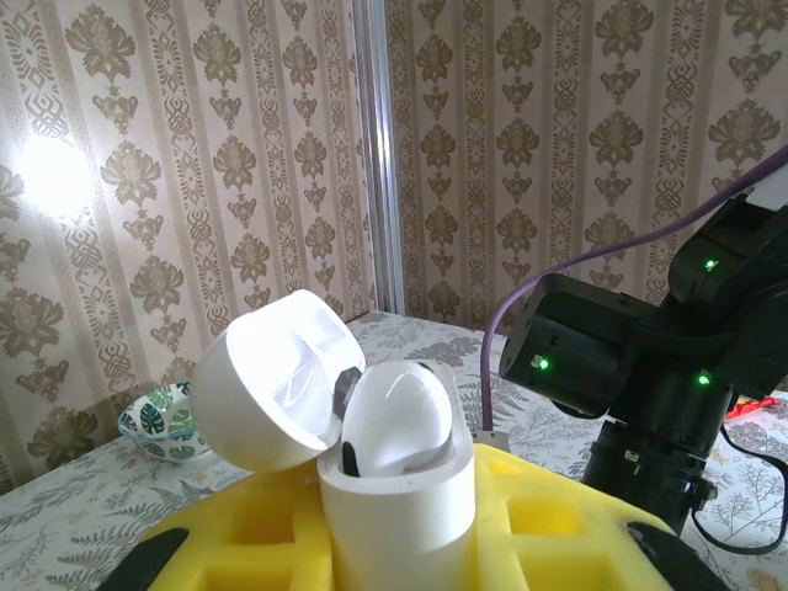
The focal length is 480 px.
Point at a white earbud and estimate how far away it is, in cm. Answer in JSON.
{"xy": [398, 415], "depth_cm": 6.5}
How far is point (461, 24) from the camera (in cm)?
72.0
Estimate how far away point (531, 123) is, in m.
0.701
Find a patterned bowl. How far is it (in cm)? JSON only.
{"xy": [160, 424], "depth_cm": 54.0}
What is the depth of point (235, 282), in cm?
68.5
